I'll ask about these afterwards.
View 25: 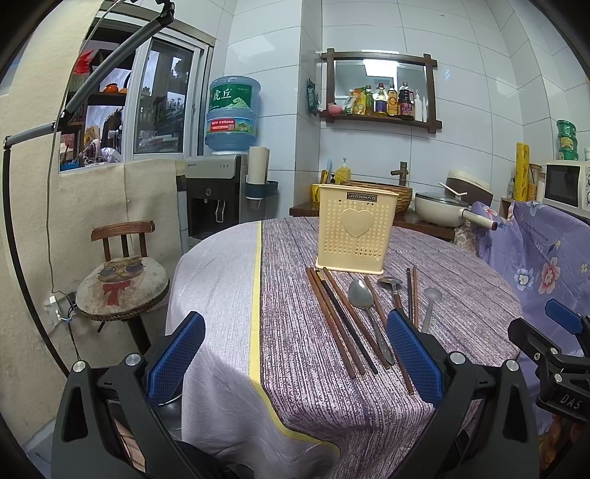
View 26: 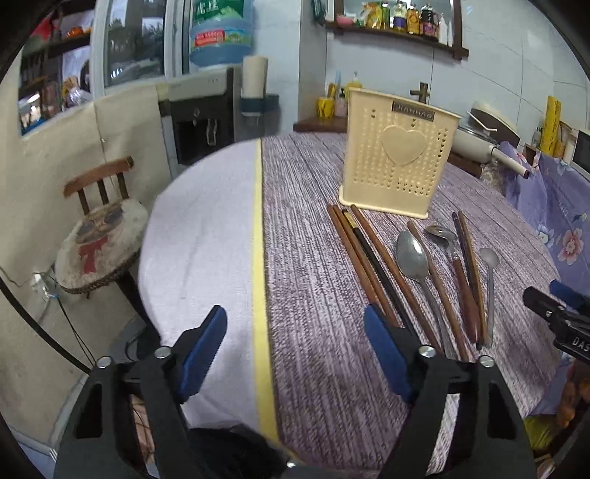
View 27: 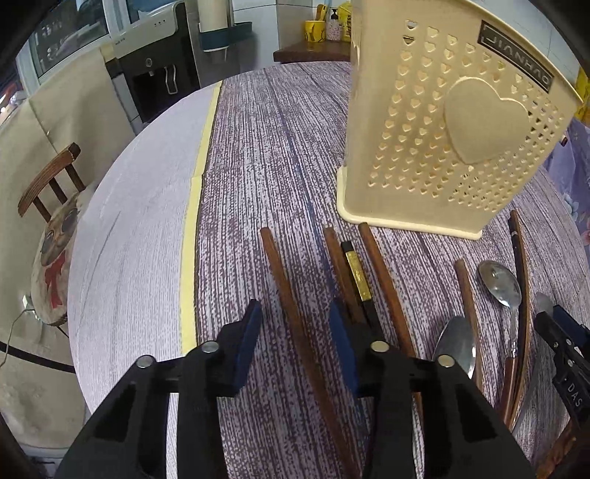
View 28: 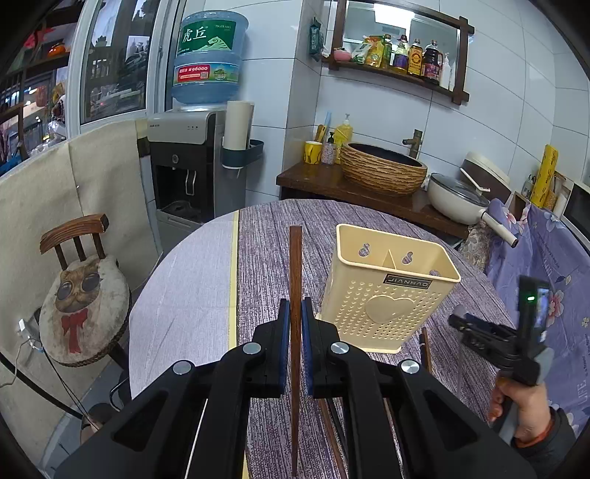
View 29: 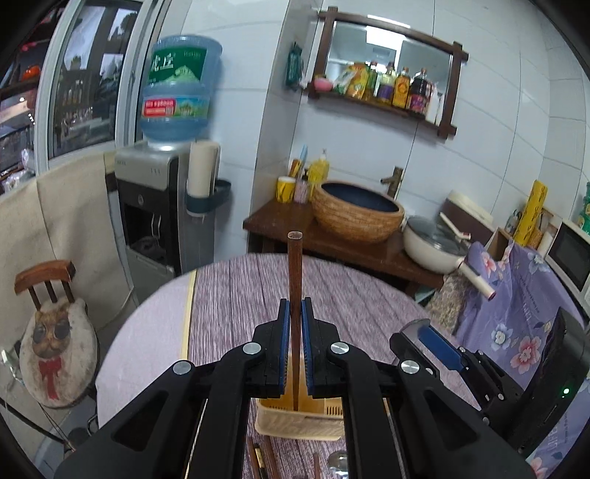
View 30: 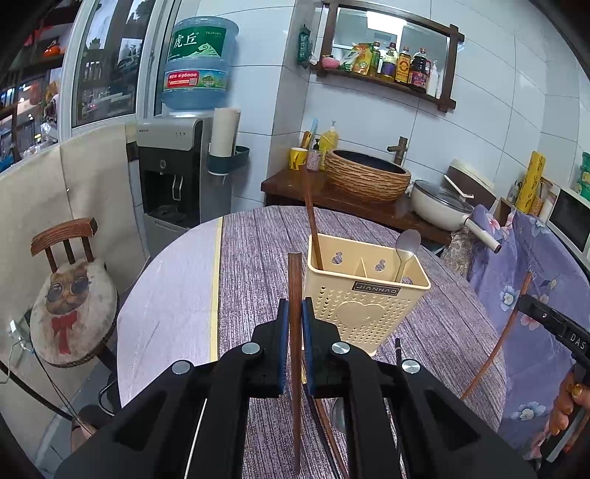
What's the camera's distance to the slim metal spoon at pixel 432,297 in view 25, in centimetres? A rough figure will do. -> Approx. 32 centimeters.
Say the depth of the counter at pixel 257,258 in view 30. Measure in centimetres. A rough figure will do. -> Approx. 46 centimeters.
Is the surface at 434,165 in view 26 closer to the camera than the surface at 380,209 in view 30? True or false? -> True.
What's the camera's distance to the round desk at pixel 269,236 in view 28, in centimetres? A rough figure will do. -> Approx. 49 centimeters.
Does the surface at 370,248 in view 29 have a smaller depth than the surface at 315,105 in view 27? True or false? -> False.
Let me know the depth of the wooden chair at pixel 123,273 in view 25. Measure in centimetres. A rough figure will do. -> Approx. 55 centimeters.
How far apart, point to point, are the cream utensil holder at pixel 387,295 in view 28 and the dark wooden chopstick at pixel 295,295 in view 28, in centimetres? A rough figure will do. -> Approx. 14 centimeters.
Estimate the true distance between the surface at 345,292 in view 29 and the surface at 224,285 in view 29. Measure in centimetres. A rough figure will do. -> Approx. 30 centimeters.
